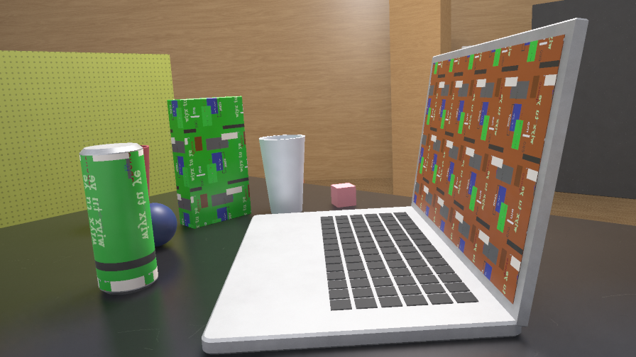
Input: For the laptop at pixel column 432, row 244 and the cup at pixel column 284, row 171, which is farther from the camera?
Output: cup
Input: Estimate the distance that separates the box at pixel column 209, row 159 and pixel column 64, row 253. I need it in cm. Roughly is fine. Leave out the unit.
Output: 21
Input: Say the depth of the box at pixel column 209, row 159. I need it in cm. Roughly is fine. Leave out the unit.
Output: 63
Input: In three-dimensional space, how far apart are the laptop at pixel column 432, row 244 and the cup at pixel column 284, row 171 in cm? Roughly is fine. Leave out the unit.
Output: 25
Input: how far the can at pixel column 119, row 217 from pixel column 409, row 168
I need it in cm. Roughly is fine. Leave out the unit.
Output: 237
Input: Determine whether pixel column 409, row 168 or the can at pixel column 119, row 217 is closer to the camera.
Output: can at pixel column 119, row 217
